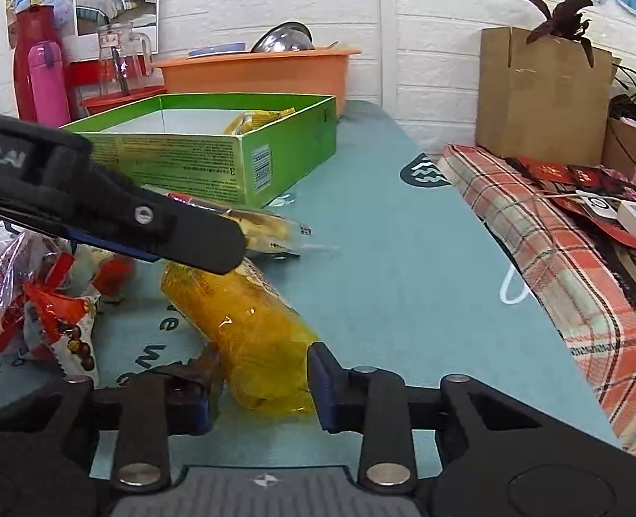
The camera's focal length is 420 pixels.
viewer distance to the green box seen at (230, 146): 30 cm
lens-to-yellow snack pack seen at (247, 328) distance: 14 cm
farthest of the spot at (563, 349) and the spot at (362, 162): the spot at (362, 162)
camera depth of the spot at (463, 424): 7 cm
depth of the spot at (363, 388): 10 cm
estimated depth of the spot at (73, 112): 68 cm
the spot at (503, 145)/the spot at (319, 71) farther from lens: the spot at (503, 145)
